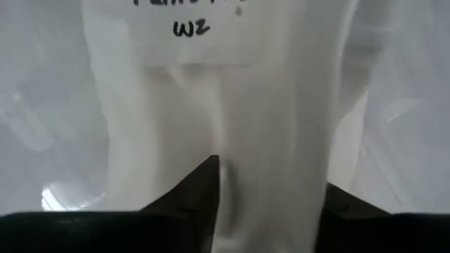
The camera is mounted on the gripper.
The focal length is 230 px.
To be level with the paper tag, the gripper must still advance four centimetres.
The planar move that aligns the end effector with the paper tag is three centimetres left and six centimetres up.
